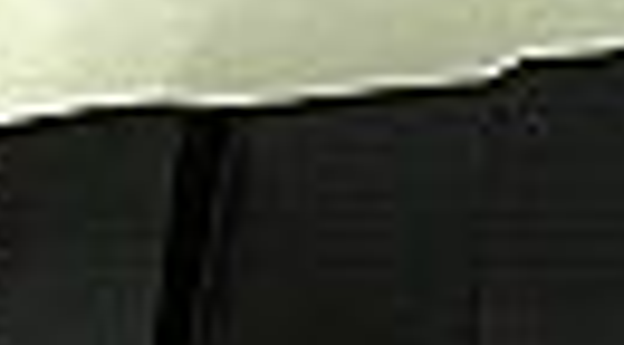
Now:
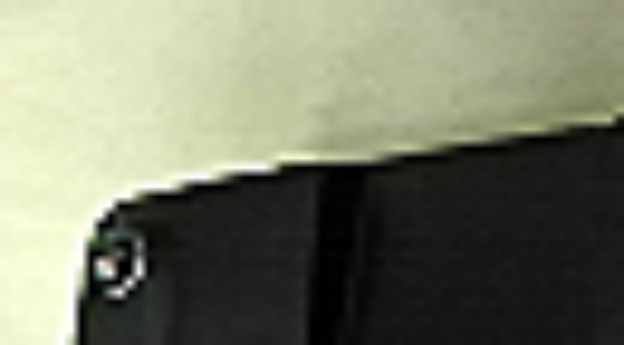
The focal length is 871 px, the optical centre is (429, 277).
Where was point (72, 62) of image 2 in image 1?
out of view
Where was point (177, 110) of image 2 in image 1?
[11, 51]
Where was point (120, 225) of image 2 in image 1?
out of view
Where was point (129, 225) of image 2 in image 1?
out of view
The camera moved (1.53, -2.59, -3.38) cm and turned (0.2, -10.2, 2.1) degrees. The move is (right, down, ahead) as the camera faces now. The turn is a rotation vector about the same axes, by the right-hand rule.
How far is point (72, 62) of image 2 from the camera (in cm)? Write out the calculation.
In image 1: out of view, so can't triangulate
Depth by eye ~ 112.6 cm
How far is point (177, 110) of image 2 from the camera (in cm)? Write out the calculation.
In image 1: (11, 51)
Lens distortion: small
Corrected for the turn = (11, 51) rotated by (-0.2, 10.2, -2.1) degrees = (182, 81)
Parallax in y = 81 - 110 = -29 px
Pixels from centre = 81 - 277 = -196 px
Depth = (focal length * move down - pixels from centre * move ahead) / parallax = (871 * (-2.59) - (-196) * (-3.38)) / (-29) = (-2255.89 - 662.48) / (-29) = -2918.37 / (-29) = 100.6 cm
